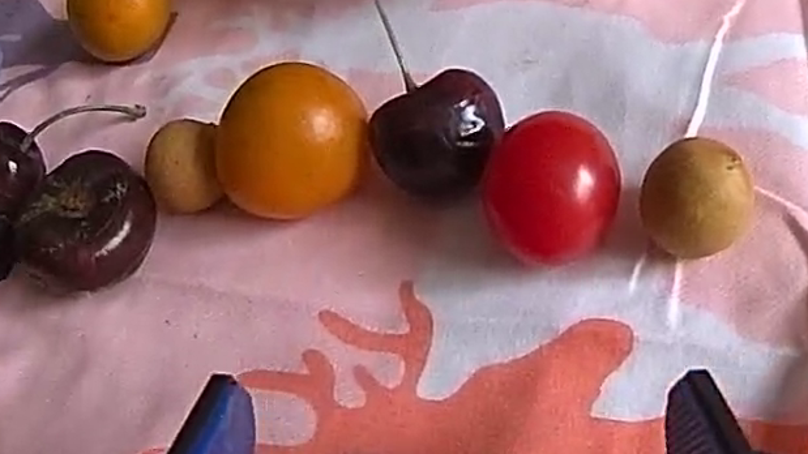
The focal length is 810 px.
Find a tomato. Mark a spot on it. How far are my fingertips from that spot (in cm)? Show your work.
Where the fingertips would meet: pixel (473, 407), depth: about 12.9 cm
Tomato: pixel (552, 176), depth: about 15.8 cm
Forward = object depth - fingertip depth = 15.8 - 12.9 = 2.9 cm
Right of the fingertips: about 1.6 cm
Down from the fingertips: about -3.8 cm
Distance = sqrt(forward^2 + right^2 + down^2) = sqrt(2.9^2 + 1.6^2 + (-3.8)^2) = 5.0 cm
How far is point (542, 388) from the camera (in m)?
0.155
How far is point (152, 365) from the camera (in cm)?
17.5
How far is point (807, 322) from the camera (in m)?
0.151
